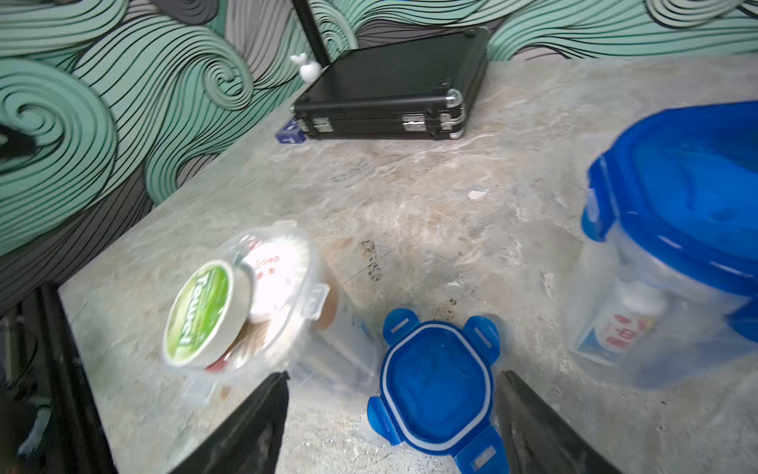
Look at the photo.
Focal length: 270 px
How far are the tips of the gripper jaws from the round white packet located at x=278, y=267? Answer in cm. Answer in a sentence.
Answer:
From the end effector fingertips to the round white packet located at x=278, y=267 it is 7.6 centimeters.
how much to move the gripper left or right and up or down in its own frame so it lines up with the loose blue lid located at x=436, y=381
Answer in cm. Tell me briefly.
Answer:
It's 3.9 centimeters right and 10.5 centimeters down.
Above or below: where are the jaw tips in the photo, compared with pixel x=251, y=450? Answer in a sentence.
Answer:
The jaw tips appear above pixel x=251, y=450 in the photo.
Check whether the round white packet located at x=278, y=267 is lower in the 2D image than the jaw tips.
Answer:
No.
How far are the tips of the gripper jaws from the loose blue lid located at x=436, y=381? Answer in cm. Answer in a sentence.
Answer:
From the end effector fingertips to the loose blue lid located at x=436, y=381 it is 13.7 centimeters.
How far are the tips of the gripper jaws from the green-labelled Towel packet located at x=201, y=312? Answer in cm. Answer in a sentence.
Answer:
From the end effector fingertips to the green-labelled Towel packet located at x=201, y=312 it is 9.3 centimeters.
